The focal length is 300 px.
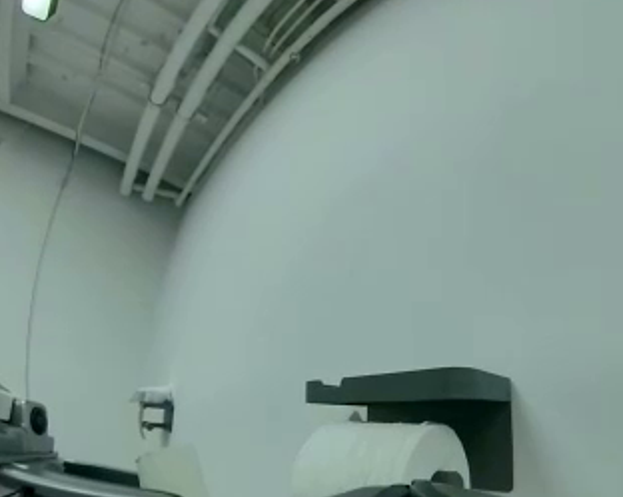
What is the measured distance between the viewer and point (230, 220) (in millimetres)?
1158

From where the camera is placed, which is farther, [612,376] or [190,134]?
[190,134]

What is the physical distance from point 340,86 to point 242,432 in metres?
0.91

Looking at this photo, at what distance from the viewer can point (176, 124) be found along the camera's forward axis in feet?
6.32

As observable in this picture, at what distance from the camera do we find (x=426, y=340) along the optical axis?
0.28m

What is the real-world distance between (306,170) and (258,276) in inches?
10.65

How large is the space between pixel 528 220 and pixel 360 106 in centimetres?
53.3

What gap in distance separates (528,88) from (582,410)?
38.6 centimetres

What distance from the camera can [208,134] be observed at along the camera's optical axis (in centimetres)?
232.1

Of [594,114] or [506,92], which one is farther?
[506,92]

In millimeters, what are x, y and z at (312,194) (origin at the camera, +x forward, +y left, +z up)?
(662, -1, 113)

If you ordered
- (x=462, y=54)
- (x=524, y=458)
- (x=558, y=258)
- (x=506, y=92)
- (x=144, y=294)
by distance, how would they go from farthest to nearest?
(x=144, y=294) > (x=462, y=54) > (x=506, y=92) > (x=558, y=258) > (x=524, y=458)

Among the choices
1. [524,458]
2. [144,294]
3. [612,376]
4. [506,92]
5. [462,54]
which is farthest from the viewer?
[144,294]

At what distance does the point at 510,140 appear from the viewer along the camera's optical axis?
30.8 centimetres

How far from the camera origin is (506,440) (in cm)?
17.2

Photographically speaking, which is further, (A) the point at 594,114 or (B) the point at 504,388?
(A) the point at 594,114

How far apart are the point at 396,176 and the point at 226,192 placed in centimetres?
111.8

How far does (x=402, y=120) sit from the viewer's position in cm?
51.5

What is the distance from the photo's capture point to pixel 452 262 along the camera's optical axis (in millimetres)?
301

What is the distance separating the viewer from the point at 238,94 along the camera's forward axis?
205.1cm

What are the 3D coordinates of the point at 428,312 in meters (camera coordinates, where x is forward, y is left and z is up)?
(0.298, -0.122, -0.065)

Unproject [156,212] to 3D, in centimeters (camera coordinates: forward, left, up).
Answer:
(257.1, 126.5, 32.6)

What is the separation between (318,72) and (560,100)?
1051mm
